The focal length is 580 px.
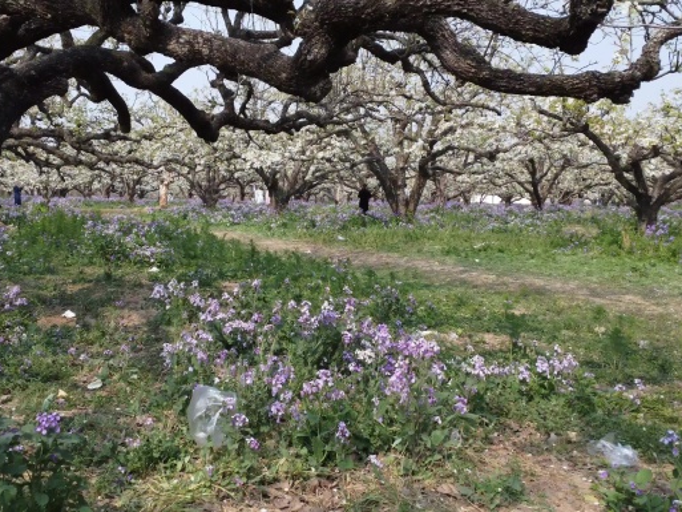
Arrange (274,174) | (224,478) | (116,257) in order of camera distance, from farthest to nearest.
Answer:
(274,174), (116,257), (224,478)

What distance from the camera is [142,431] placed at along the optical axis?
4.10 meters

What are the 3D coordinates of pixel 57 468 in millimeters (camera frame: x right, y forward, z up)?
(-1416, 2790, -1064)

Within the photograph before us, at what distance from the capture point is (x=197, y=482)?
348 cm

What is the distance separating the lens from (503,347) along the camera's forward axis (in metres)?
6.42

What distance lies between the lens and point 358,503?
3415 millimetres

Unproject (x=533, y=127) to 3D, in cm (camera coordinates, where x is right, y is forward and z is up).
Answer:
(622, 1924, 419)

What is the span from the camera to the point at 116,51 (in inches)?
284

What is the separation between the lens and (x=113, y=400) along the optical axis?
461cm

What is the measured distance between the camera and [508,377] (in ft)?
16.4

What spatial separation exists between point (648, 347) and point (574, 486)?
375 centimetres

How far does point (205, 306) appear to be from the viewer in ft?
20.3

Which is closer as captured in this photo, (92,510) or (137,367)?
(92,510)

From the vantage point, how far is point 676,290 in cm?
1107

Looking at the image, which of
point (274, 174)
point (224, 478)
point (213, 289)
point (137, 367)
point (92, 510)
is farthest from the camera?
point (274, 174)

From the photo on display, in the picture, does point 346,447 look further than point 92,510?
Yes

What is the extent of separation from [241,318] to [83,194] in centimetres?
5421

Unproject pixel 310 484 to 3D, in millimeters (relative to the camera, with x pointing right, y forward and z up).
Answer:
(-195, 3609, -1432)

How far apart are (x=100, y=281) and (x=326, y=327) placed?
461 centimetres

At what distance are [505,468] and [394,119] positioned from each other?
11.9 m

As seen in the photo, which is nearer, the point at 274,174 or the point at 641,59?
the point at 641,59

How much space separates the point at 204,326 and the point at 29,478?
8.78ft

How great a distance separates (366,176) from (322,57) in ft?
82.5
